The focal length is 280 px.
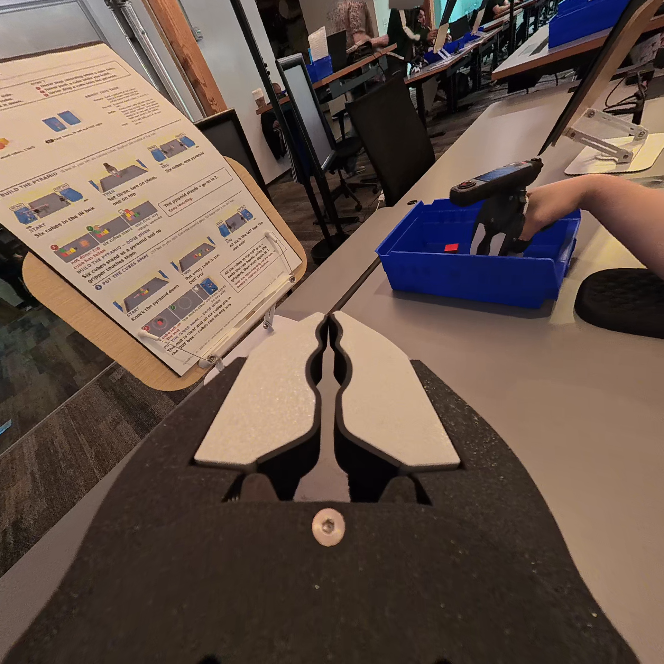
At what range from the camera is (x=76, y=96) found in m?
0.373

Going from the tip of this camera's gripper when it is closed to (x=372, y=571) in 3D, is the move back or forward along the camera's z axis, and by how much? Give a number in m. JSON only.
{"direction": "back", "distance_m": 0.100}

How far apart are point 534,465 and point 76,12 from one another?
475.6 centimetres

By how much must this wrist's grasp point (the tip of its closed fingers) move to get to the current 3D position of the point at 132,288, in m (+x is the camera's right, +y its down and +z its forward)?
(-0.259, -0.049, 0.218)

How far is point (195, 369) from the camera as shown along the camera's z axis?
1.309 feet

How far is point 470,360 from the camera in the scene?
0.419m

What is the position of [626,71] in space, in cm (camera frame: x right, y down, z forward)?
(119.8, -105.9, 113.2)

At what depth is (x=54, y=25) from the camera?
2556 mm

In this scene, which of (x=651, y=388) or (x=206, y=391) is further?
(x=651, y=388)

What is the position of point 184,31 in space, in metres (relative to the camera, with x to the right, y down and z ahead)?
(-1.156, -2.362, 2.188)

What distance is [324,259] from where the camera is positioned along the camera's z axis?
225.9 cm

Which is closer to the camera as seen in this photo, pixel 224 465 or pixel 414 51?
pixel 224 465

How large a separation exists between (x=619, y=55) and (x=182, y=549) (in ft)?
3.696

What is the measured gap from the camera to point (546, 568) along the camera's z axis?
48mm

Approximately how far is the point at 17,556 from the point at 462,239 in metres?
2.274

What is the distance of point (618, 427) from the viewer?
30.2cm

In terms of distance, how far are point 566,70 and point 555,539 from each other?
7.042 feet

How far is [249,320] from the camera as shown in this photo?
0.437 meters

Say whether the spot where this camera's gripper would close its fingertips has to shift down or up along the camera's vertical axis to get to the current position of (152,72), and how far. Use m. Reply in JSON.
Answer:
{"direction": "up", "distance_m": 3.253}

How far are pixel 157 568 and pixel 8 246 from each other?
6925 mm

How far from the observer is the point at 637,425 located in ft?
0.979

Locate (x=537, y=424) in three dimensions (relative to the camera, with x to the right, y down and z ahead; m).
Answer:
(0.243, 0.110, 0.329)

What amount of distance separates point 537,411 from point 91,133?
0.672m

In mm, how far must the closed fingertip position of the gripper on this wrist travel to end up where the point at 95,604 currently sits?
119

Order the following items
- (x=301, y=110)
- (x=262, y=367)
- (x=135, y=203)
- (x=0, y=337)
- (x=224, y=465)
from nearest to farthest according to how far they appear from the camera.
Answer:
(x=224, y=465) → (x=262, y=367) → (x=135, y=203) → (x=301, y=110) → (x=0, y=337)

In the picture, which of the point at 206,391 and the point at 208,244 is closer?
the point at 206,391

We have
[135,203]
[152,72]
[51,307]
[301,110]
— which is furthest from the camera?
[152,72]
